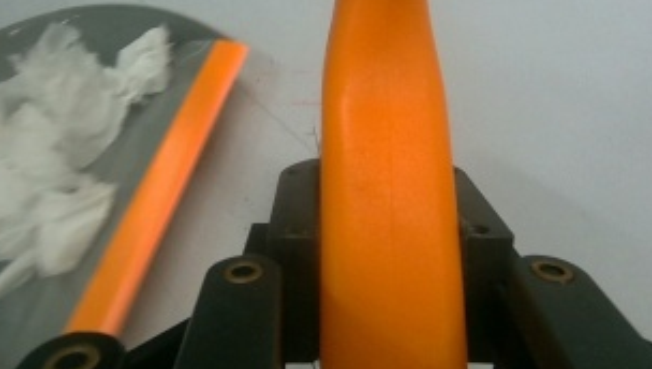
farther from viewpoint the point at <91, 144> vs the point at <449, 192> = the point at <91, 144>
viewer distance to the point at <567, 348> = 5.6 centimeters
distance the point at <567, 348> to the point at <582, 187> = 15.5 centimeters
